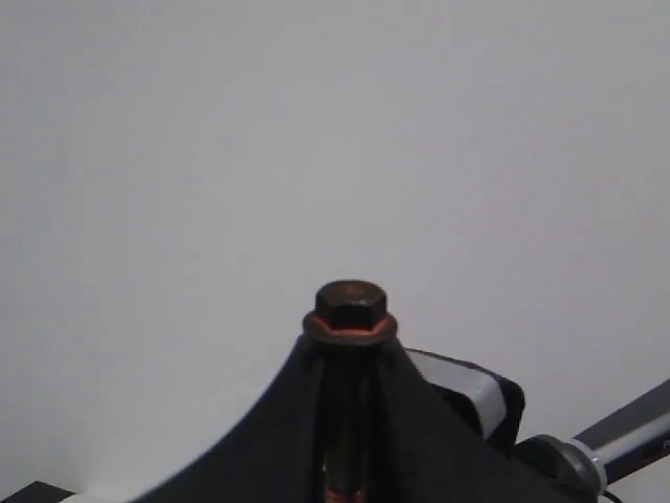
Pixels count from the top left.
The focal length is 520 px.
The rusty bolt seen at [350, 313] sits 0.10 m from the camera.
